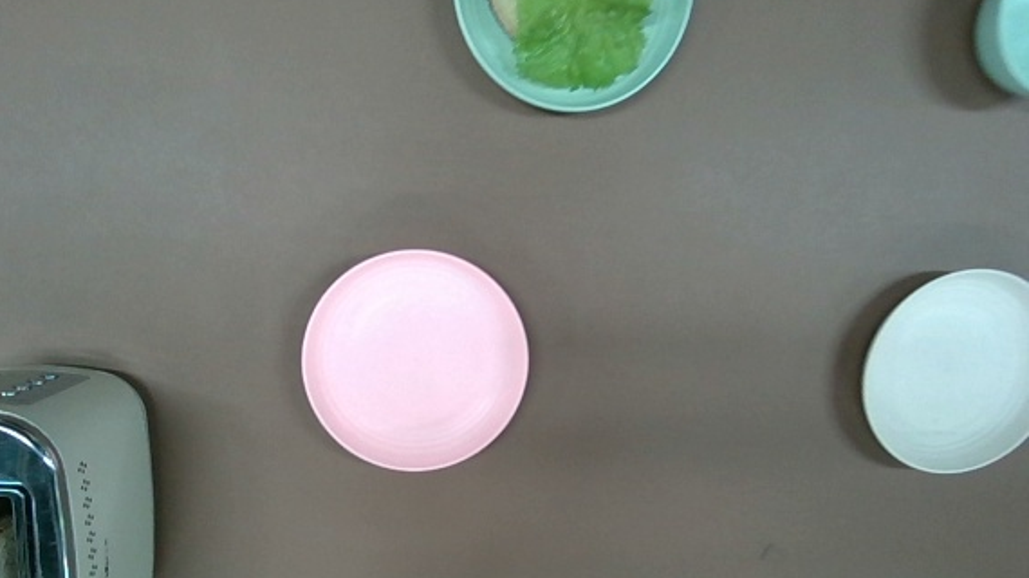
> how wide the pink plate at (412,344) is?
~20.1 centimetres
